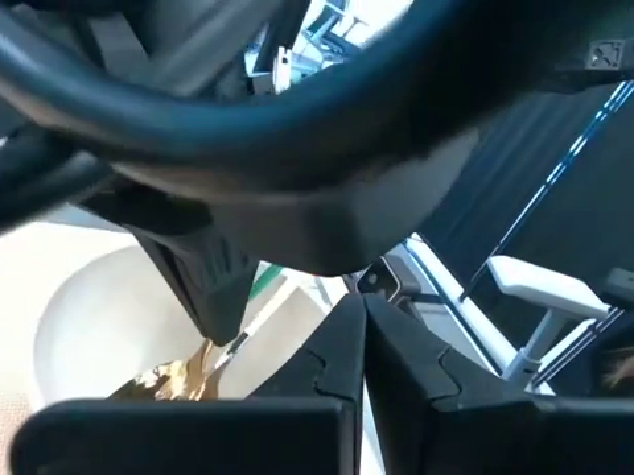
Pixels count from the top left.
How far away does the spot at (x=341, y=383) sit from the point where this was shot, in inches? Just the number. 2.4
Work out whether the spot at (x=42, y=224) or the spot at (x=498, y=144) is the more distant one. spot at (x=498, y=144)
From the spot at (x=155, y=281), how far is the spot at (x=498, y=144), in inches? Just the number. 86.5
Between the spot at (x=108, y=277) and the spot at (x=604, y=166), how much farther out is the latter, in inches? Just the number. 58.7
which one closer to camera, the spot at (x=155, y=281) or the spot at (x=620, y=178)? spot at (x=155, y=281)
